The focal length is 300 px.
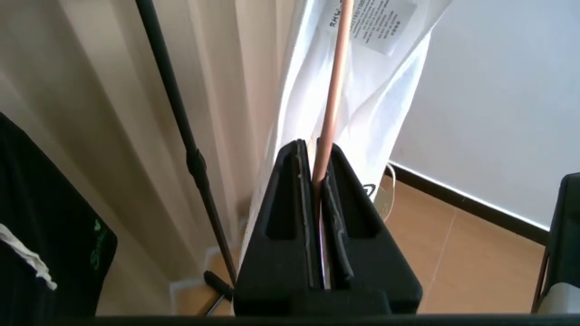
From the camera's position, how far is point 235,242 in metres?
1.309

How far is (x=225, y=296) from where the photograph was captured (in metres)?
1.153

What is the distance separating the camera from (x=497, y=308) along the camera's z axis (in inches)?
43.75

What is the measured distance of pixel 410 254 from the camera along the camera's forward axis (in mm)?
1272

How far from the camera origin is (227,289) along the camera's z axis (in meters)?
1.155
